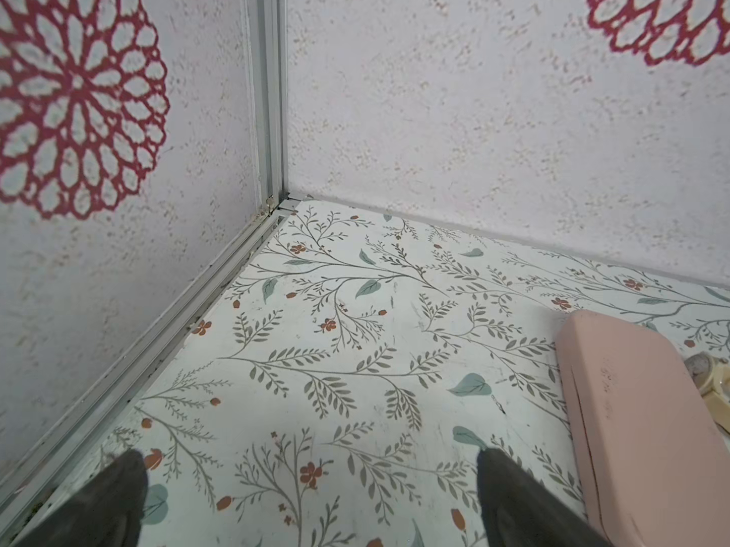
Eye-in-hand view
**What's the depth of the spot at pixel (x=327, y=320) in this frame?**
around 0.29 m

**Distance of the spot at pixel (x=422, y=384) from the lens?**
around 0.26 m

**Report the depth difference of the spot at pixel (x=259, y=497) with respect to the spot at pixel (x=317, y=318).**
around -0.11 m

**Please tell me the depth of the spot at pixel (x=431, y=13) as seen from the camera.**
around 0.36 m

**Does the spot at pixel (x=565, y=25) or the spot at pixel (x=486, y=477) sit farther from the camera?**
the spot at pixel (x=565, y=25)

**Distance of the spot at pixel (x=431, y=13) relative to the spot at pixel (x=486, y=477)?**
around 0.40 m

